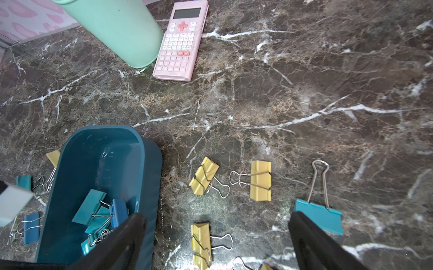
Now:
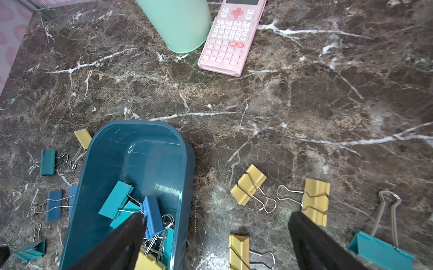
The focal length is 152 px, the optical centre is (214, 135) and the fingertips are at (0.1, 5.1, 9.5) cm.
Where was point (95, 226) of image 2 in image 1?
[70, 238]
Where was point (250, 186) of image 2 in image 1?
[202, 176]
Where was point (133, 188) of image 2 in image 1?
[105, 194]
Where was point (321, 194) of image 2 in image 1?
[262, 172]
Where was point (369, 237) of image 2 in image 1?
[306, 203]
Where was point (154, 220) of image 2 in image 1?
[120, 219]
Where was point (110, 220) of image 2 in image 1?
[85, 226]
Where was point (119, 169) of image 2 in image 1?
[91, 179]
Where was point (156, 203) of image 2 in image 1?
[124, 204]
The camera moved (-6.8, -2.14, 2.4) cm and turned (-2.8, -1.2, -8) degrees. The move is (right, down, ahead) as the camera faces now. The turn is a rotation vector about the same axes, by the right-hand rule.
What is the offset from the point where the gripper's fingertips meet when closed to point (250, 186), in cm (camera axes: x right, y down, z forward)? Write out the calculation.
Same point in image 1: (202, 176)
Lens distortion: small
Corrected for the turn = (202, 176) rotated by (2.8, 1.2, 8) degrees = (200, 166)
Shift in x = 200 - 250 = -50 px
Pixels from centre = 200 - 214 = -14 px
Depth = (focal length · move right - pixels from centre · move ahead) / shift = (152 · (-6.8) - (-14) · 2.4) / (-50) = (-1033.6 - (-33.6)) / (-50) = -1000 / (-50) = 20.0 cm
Right of the camera ≈ 4.6 cm
Down from the camera ≈ 6.2 cm
From the fingertips = (right, down, depth) - fingertips = (4.6, 6.2, 20.0) - (0.1, 5.1, 9.5) = (4.5, 1.1, 10.5) cm
If I closed now, would that point be between the fingertips? no
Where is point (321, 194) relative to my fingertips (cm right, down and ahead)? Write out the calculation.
Same point in image 1: (262, 172)
Lens distortion: small
Corrected for the turn = (262, 172) rotated by (2.8, 1.2, 8) degrees = (260, 171)
Shift in x = 260 - 321 = -61 px
Pixels from centre = 260 - 214 = 46 px
Depth = (focal length · move right - pixels from centre · move ahead) / shift = (152 · (-6.8) - 46 · 2.4) / (-61) = (-1033.6 - 110.4) / (-61) = -1144 / (-61) = 18.8 cm
Right of the camera ≈ 13.2 cm
Down from the camera ≈ 6.8 cm
From the fingertips = (right, down, depth) - fingertips = (13.2, 6.8, 18.8) - (0.1, 5.1, 9.5) = (13.1, 1.7, 9.3) cm
If I closed now, would that point be between the fingertips? no
